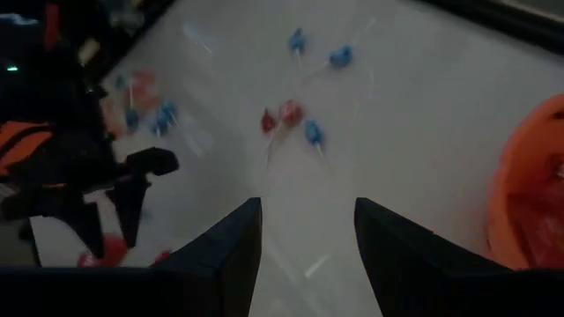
(1) Checking alignment with the orange halloween bucket @ x=538, y=194: does the arm go left or right?
(1) left
(2) right
Solution: (2) right
